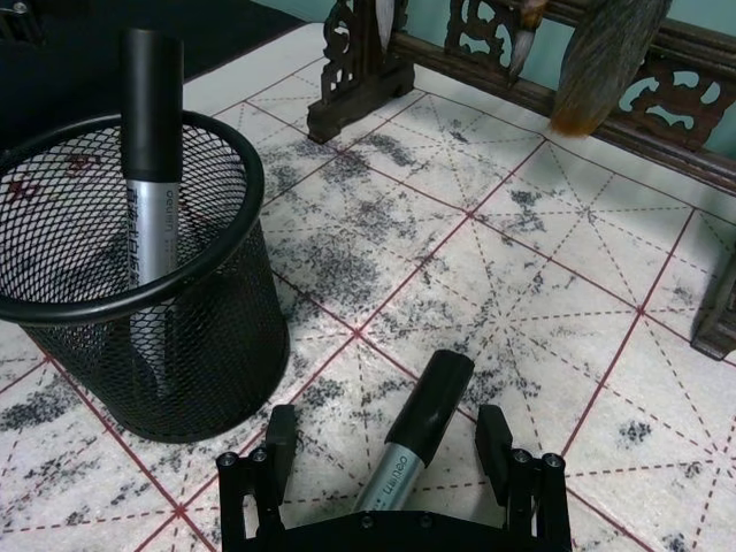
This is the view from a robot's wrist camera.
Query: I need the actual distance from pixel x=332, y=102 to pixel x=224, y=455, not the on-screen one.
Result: 9 inches.
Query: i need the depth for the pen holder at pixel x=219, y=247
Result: 5 inches.
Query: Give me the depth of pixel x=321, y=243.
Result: 10 inches.
